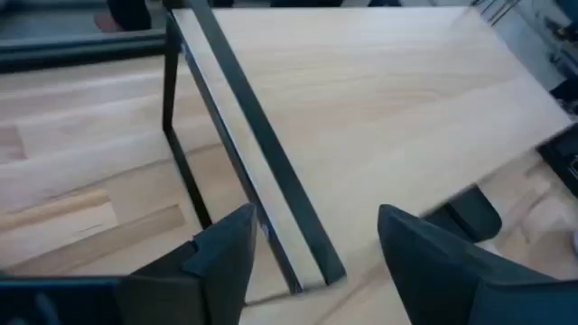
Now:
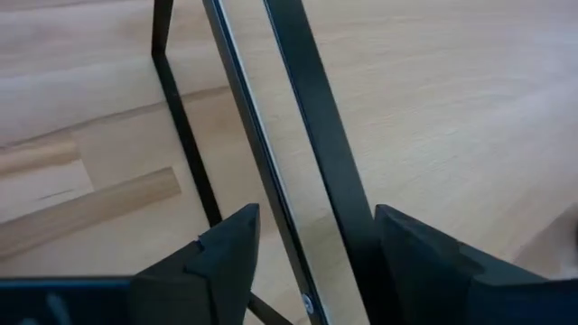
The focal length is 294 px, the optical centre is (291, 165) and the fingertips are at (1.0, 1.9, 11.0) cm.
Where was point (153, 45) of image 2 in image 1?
[164, 122]
